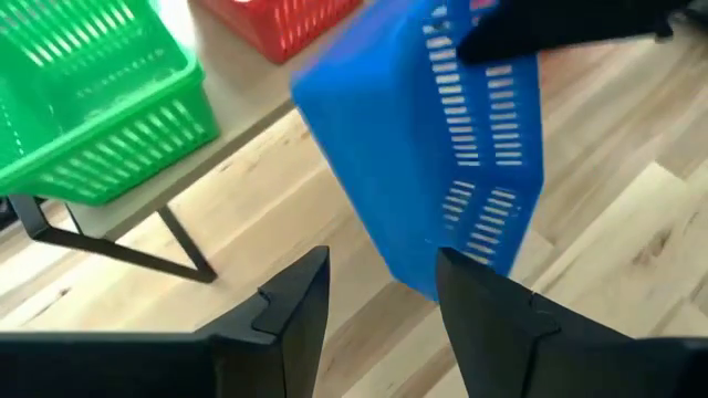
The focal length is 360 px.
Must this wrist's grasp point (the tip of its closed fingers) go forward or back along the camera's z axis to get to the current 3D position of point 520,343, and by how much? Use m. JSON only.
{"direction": "back", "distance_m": 0.047}

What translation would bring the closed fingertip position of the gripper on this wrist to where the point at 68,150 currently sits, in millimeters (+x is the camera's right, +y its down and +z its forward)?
(-144, -43, 55)

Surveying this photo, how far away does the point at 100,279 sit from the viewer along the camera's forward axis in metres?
0.359

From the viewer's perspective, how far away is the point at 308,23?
0.787 feet

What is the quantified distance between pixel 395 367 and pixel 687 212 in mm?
313

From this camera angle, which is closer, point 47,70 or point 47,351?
point 47,351

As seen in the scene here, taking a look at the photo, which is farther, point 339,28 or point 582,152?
point 582,152

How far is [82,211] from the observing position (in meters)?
0.217

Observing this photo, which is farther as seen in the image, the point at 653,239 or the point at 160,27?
the point at 653,239

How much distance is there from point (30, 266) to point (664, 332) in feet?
1.994

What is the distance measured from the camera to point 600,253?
330 mm

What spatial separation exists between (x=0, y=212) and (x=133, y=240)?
0.145 m

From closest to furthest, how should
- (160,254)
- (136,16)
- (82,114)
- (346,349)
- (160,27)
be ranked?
(160,27)
(82,114)
(136,16)
(346,349)
(160,254)

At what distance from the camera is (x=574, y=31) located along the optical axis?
0.127m

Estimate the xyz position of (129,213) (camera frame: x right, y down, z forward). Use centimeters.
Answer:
(-13.8, 0.7, 21.6)

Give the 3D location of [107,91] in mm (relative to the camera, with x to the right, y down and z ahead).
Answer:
(-173, -77, 246)

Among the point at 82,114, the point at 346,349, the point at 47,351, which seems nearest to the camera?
the point at 47,351

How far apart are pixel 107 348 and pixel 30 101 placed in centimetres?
28.6

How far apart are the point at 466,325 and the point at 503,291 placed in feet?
0.047

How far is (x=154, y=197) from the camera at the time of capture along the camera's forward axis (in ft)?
0.722

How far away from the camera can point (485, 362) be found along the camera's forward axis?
76 millimetres

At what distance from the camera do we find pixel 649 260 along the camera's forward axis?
0.324m

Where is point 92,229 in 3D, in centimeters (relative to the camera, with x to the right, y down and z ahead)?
(-15.9, 1.6, 21.3)

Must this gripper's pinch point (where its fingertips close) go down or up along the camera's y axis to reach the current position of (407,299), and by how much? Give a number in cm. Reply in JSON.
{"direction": "down", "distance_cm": 7.0}

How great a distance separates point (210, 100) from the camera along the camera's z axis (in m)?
0.246

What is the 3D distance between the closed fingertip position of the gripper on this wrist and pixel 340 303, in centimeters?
23.6

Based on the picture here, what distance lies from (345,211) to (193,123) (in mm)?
190
